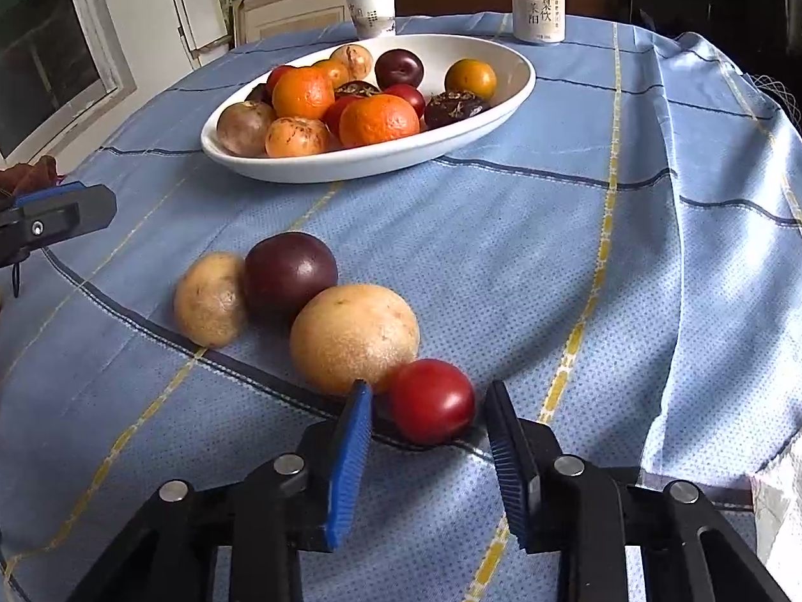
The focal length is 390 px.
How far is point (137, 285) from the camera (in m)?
0.196
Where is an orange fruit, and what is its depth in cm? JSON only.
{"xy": [383, 116], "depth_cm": 19.6}
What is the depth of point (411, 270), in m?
0.179
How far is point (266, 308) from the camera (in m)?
0.149
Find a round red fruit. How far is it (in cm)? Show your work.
Pixel: (429, 393)
Edges: (423, 358), (440, 443)
Size in pixels = sqrt((440 - 423)**2 + (443 - 358)**2) = 87 px
True size ~ 2.7 cm
Distance from the camera = focal length * true size / size in pixels = 390 * 2.7 / 87 = 12.1 cm
